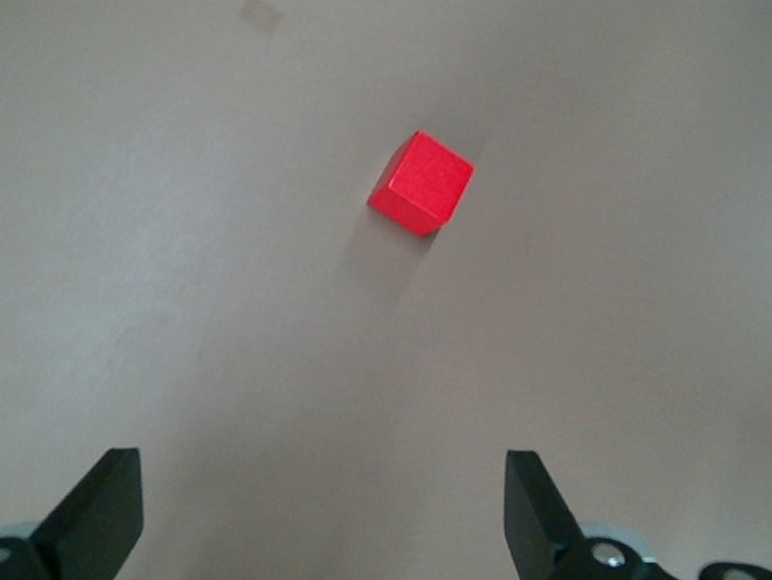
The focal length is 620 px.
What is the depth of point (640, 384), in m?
0.494
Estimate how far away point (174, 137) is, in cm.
42.1
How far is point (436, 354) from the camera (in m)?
0.446
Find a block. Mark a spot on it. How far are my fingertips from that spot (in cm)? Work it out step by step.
Where the fingertips would meet: pixel (324, 465), depth ≈ 16.4 cm
Block: pixel (419, 188), depth ≈ 41.7 cm
Forward = object depth - fingertip depth = 41.7 - 16.4 = 25.3 cm
Right of the fingertips ≈ 4.8 cm
Down from the fingertips ≈ -9.1 cm
Total distance = √(forward² + right² + down²) = √(25.3² + 4.8² + (-9.1)²) = 27.3 cm
